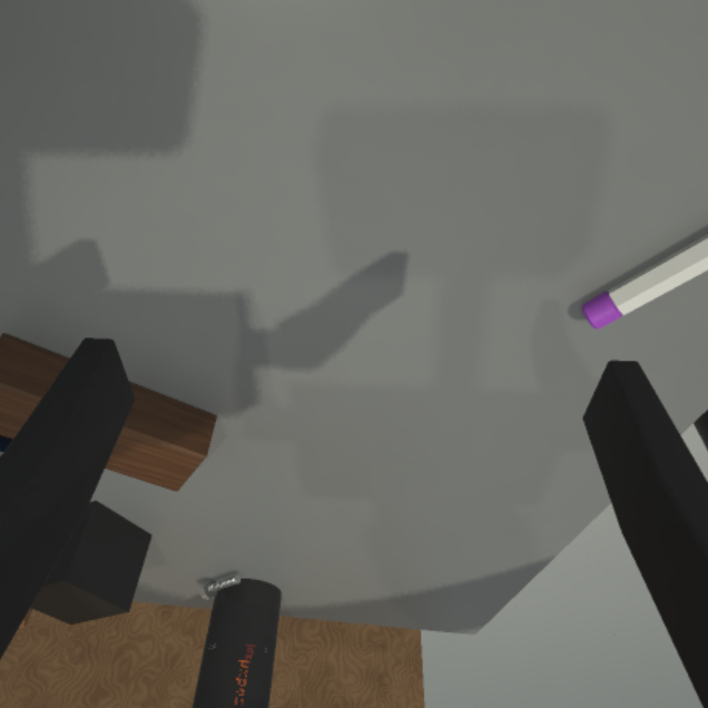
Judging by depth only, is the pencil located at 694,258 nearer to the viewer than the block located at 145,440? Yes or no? yes
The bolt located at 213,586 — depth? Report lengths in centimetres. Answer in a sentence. Along the camera's viewing axis, the bolt located at 213,586 is 36.3 cm out.
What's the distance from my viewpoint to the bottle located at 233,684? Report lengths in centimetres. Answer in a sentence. The depth of the bottle located at 233,684 is 32.7 cm.
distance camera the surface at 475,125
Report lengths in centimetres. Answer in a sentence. The distance between the lens and the surface at 475,125 is 15.5 cm.
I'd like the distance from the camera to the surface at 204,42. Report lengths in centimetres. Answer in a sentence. The range from the camera to the surface at 204,42 is 14.2 cm.
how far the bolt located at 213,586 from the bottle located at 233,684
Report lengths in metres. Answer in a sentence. A string stretched from the bolt located at 213,586 to the bottle located at 233,684 would measure 0.058 m.
